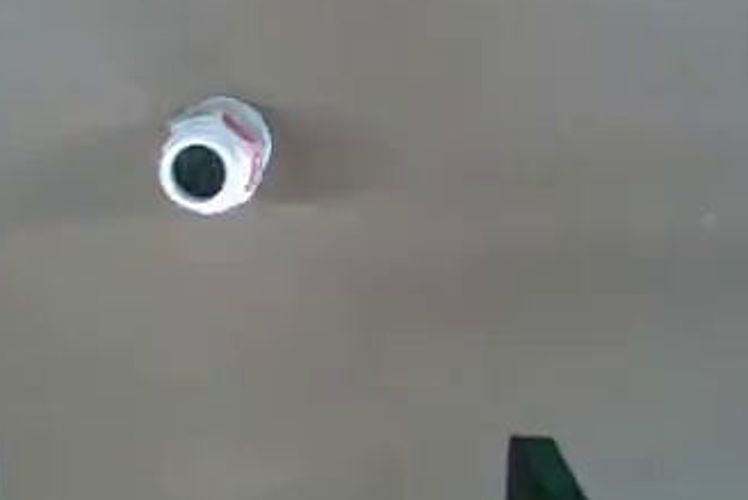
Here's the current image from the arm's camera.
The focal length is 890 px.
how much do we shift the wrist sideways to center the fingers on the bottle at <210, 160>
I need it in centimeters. Left by 4.4 cm
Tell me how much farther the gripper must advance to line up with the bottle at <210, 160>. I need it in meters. 0.302 m
